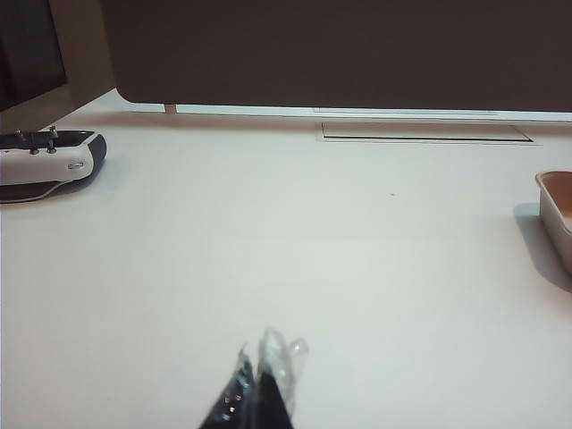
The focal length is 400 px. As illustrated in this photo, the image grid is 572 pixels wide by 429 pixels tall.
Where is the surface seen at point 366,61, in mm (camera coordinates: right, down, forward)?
(139, -293, 772)

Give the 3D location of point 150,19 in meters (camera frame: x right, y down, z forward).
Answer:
(-0.263, -0.361, 0.750)

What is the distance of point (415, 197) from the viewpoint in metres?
0.53

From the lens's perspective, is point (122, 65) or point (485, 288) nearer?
point (485, 288)

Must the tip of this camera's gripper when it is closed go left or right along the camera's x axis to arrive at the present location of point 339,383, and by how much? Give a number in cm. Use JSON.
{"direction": "right", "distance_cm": 4.0}

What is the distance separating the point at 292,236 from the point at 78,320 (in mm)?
215

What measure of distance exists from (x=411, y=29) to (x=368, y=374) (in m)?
0.66

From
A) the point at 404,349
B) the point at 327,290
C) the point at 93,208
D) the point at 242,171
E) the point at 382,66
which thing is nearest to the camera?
the point at 404,349

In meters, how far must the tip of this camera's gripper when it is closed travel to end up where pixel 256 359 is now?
0.21

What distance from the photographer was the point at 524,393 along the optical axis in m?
0.27

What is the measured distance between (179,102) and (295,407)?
2.337ft

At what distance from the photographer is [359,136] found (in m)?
0.74

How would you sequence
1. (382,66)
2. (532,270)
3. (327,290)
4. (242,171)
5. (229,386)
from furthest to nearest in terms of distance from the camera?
1. (382,66)
2. (242,171)
3. (532,270)
4. (327,290)
5. (229,386)

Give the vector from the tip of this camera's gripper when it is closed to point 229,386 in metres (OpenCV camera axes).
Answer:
(-0.034, 0.077, 0.179)

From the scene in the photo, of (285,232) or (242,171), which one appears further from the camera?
(242,171)

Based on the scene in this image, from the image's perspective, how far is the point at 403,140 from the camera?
28.38 inches

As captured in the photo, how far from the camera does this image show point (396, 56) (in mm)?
766

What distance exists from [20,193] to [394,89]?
0.65 meters

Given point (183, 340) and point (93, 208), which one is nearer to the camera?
point (183, 340)

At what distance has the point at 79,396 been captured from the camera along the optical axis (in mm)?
267

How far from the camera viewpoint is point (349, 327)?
32.3cm

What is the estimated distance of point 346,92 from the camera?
807 millimetres

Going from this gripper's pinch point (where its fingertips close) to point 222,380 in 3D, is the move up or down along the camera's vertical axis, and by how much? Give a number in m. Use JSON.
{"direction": "down", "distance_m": 0.075}

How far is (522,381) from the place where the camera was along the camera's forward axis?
11.05 inches

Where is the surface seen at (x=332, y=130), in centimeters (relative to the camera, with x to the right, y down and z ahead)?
(7.3, -16.0, 76.7)

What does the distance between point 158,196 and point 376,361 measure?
349 millimetres

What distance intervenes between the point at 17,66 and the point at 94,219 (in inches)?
158.57
